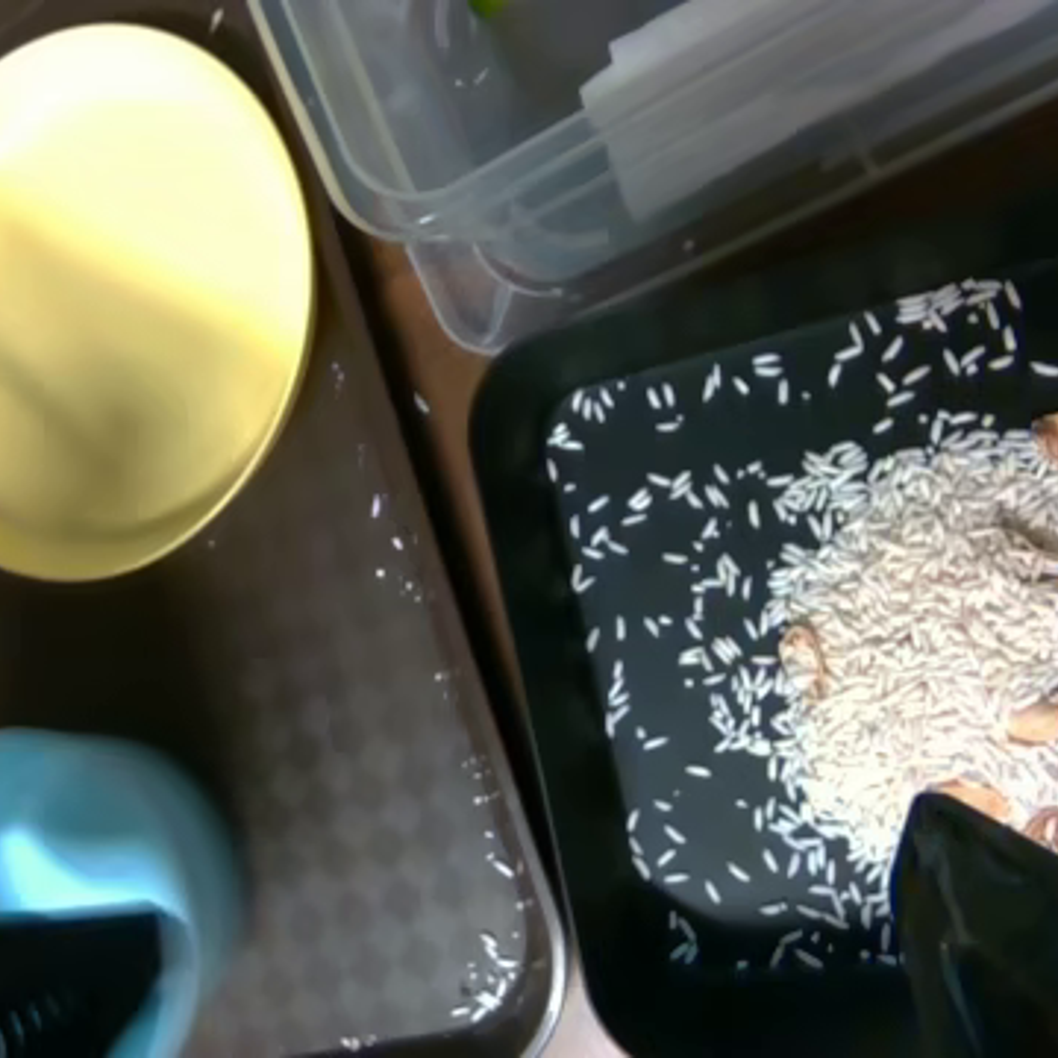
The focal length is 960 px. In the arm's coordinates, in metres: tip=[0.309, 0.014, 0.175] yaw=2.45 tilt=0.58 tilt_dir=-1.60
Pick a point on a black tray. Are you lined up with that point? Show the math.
Black tray: pixel (677, 1009)
Spot straight below the gripper: (663, 666)
Error right in the picture: about 0.005 m
Error up in the picture: about -0.091 m
Picture right, in the arm's axes = (cos(yaw), sin(yaw)) = (cos(2.45), sin(2.45)) = (-0.770, 0.638)
Picture up, in the arm's axes = (-sin(yaw), cos(yaw)) = (-0.638, -0.770)
Move = error right * picture right + error up * picture up = 0.005 * (-0.770, 0.638) + (-0.091) * (-0.638, -0.770) = (0.054, 0.073) m
Target = tip + move = (0.309, 0.014) + (0.054, 0.073) = (0.363, 0.087) m
Distance to move = sqrt(0.054^2 + 0.073^2) = 0.091 m
Lined up (within 0.02 m)? 0.091 >= 0.02, so no
